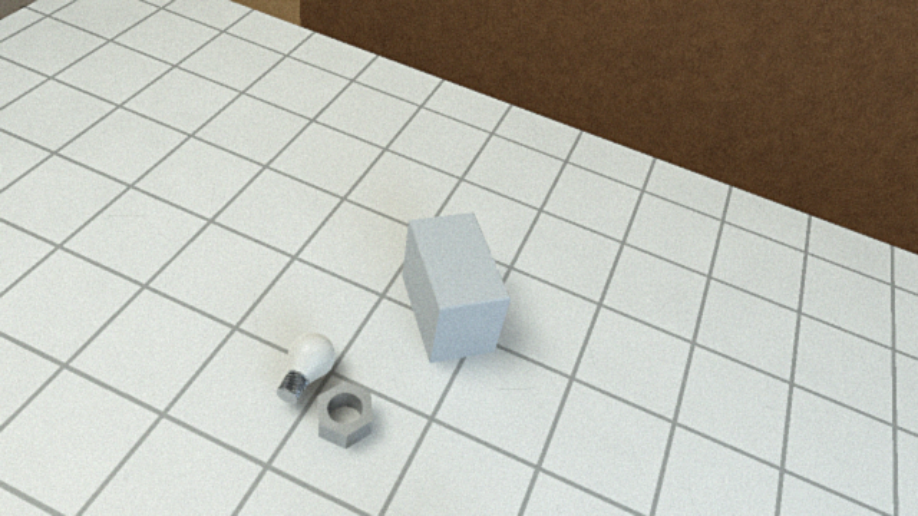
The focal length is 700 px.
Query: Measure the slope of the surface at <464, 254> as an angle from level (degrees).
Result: 0°
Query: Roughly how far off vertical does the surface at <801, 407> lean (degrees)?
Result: 90°
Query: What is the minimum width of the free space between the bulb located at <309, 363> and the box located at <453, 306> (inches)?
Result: 1.9 inches
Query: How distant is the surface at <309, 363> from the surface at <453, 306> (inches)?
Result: 3.0 inches
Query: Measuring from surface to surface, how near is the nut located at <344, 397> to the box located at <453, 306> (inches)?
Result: 1.6 inches
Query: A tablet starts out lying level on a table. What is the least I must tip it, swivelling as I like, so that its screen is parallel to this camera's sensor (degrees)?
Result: 42°
